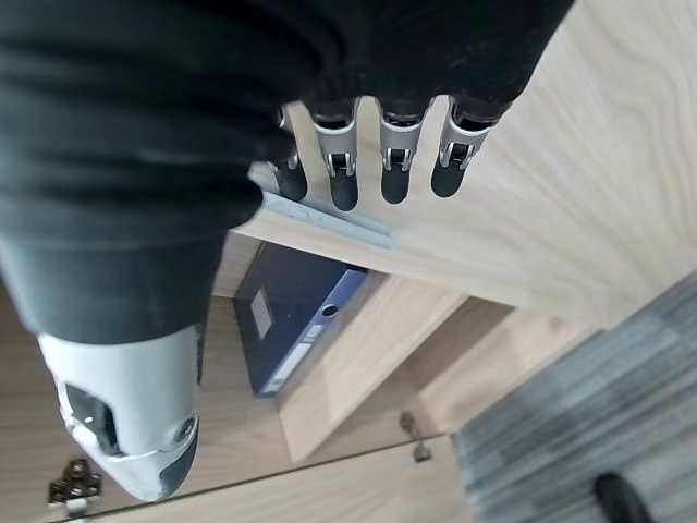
Input: The spot at 513,183 vs the spot at 204,496, which is nearer the lens?
Output: spot at 513,183
Input: What's the depth to the spot at 574,491 in cm? Number only.
Output: 63
Input: how far apart the spot at 669,330 and the spot at 204,496
Give it in cm. Number only.
Output: 75
Input: farther from camera: the spot at 461,232 or the spot at 649,345?
Output: spot at 649,345
Input: In this picture, how far from the camera is the spot at 141,239 in cm? Number only.
Output: 5
Input: What's the distance between the spot at 649,345 and the spot at 574,491 in cm? Number only.
Output: 29
Input: Report the depth value at the spot at 669,330. Give it in cm. Number only.
Output: 57
